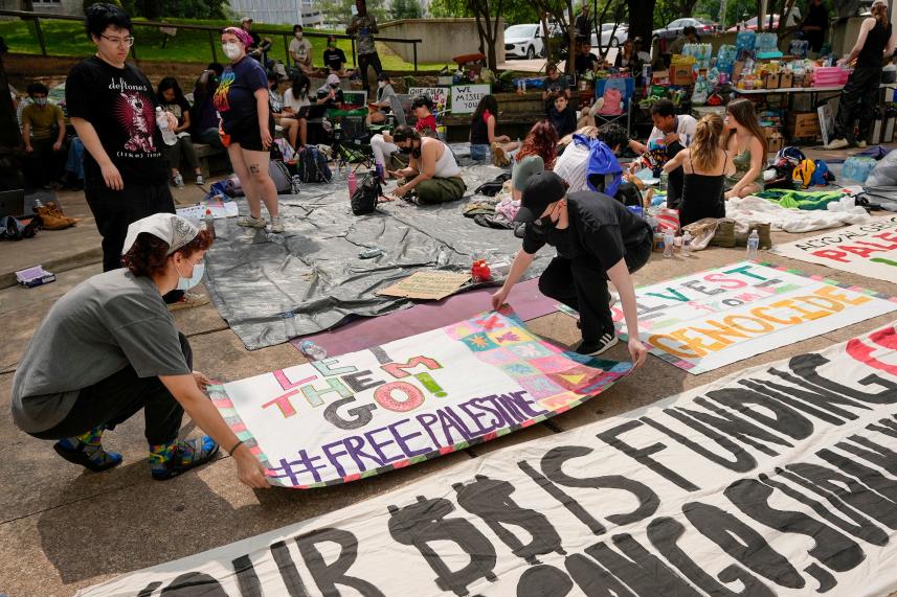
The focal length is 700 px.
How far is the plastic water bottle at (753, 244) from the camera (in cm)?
593.8
